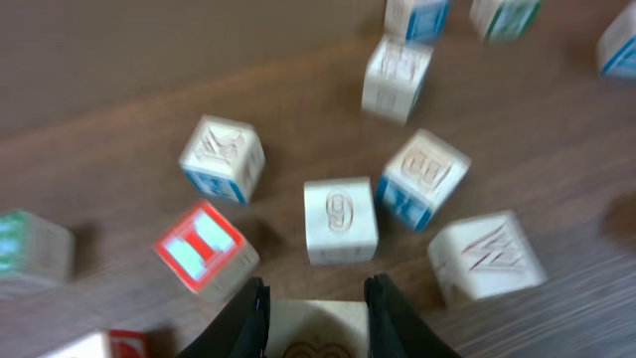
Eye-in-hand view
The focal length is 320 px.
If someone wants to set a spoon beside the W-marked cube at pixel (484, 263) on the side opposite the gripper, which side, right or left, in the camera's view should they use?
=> right
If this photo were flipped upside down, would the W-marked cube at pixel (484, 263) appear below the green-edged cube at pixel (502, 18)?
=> no
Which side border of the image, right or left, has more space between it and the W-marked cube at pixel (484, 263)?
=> left
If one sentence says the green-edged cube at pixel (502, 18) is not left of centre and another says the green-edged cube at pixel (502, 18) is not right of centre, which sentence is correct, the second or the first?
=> the first
